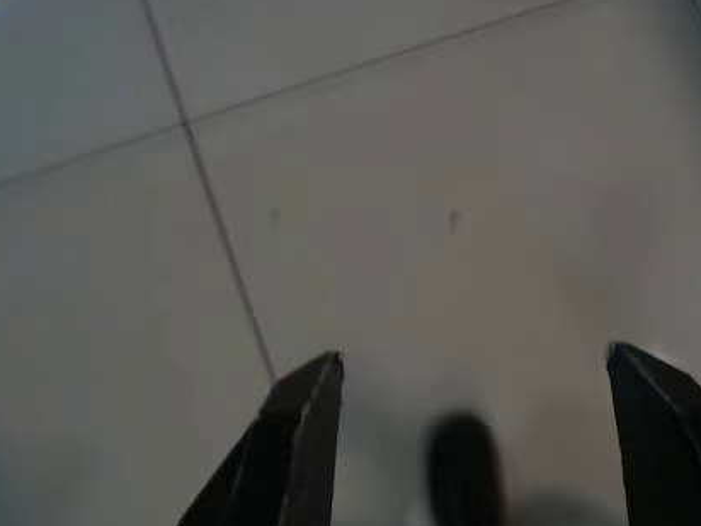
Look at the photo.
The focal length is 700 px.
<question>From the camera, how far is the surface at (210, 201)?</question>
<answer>~0.706 metres</answer>
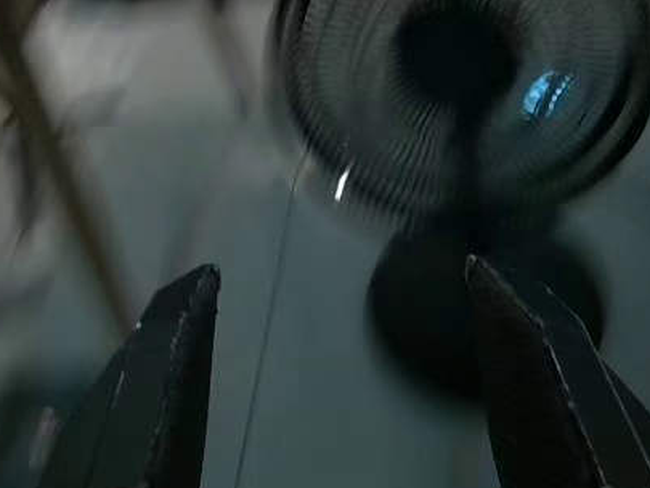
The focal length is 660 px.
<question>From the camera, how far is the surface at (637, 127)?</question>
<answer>~0.624 metres</answer>
